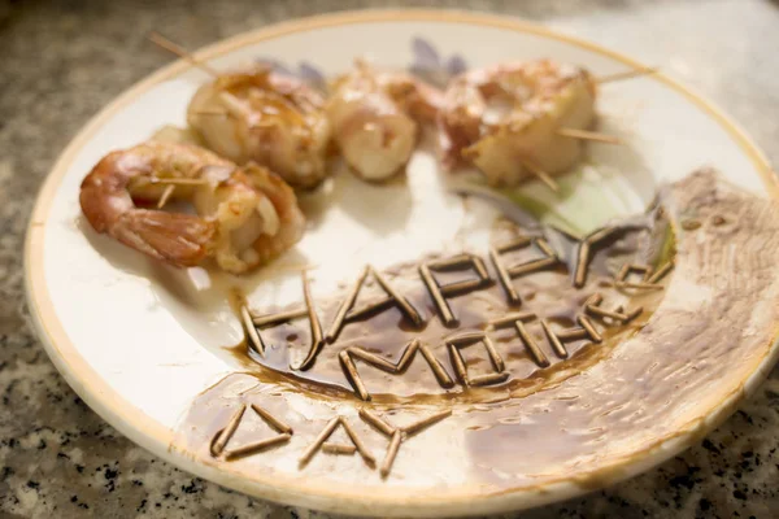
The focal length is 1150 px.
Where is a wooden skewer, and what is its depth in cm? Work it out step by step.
Location: (181, 52)
Edges: (149, 34), (218, 75)
Size in the image = sqrt((218 - 149)**2 + (75 - 34)**2) = 80 px
Real size ~ 2.8 cm
Depth = focal length * real size / size in the image = 1150 * 2.8 / 80 = 40.2 cm
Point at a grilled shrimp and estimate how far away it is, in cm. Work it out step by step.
Location: (213, 193)
Edges: (83, 186), (301, 227)
Size in the image = sqrt((301 - 83)**2 + (227 - 186)**2) = 222 px
Real size ~ 7.0 cm
Depth = focal length * real size / size in the image = 1150 * 7.0 / 222 = 36.3 cm
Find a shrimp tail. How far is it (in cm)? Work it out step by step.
Location: (168, 235)
Edges: (113, 226), (214, 244)
Size in the image = sqrt((214 - 113)**2 + (244 - 226)**2) = 103 px
Real size ~ 3.2 cm
Depth = focal length * real size / size in the image = 1150 * 3.2 / 103 = 35.7 cm
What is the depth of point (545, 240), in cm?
37.9
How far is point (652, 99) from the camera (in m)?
0.406
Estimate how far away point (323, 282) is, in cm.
36.6
